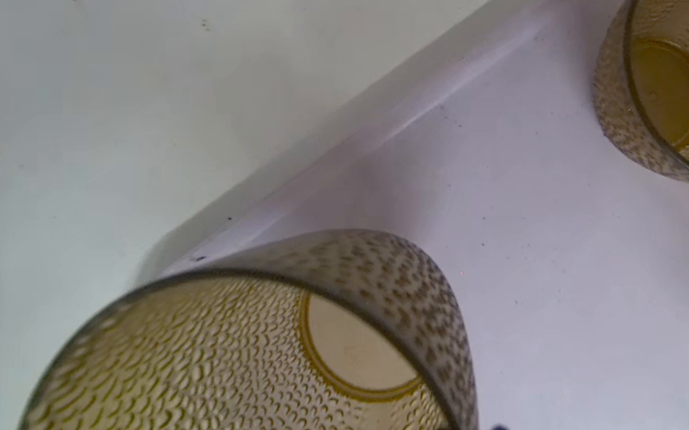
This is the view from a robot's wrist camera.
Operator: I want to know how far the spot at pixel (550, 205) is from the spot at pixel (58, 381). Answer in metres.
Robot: approx 0.170 m
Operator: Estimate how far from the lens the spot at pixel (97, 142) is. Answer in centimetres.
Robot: Its depth is about 25.4 cm.
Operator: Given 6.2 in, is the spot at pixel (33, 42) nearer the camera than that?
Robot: no
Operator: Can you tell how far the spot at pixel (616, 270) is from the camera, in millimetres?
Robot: About 208 mm from the camera.
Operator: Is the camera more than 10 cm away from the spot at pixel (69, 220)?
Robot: yes
